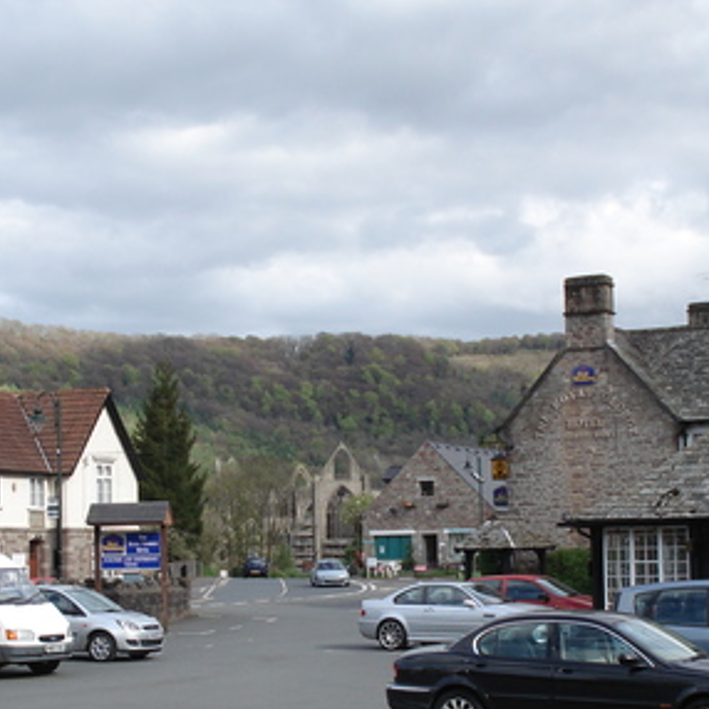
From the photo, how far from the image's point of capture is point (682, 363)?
158ft

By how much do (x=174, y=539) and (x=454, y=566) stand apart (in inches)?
602

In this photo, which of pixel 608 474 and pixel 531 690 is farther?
pixel 608 474

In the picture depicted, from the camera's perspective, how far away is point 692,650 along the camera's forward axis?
15.6 meters

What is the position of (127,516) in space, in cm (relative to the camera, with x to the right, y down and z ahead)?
(-742, 530, 4570)

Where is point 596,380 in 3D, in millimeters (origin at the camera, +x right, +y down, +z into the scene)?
(8181, 900, 47836)

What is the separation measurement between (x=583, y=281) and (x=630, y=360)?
316cm

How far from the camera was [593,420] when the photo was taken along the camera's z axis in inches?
1890

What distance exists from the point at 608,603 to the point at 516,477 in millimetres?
16968

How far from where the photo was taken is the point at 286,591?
71753mm

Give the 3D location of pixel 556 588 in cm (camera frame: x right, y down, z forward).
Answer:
(496, 574, 3421)

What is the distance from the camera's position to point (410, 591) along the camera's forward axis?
107ft

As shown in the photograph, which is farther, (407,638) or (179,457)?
(179,457)

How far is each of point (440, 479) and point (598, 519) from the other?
47.3 metres

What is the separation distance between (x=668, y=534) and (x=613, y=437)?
15.3m

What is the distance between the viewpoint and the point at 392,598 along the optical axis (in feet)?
108

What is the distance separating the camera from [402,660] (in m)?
16.8

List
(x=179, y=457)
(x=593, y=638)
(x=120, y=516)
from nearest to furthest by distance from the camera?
(x=593, y=638)
(x=120, y=516)
(x=179, y=457)

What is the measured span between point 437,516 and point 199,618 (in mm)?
32505

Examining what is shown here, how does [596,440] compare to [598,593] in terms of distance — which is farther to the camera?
[596,440]

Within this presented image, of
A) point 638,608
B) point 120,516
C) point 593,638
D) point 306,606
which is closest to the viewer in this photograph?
point 593,638

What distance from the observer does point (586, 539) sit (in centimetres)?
4835

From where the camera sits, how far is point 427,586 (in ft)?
109
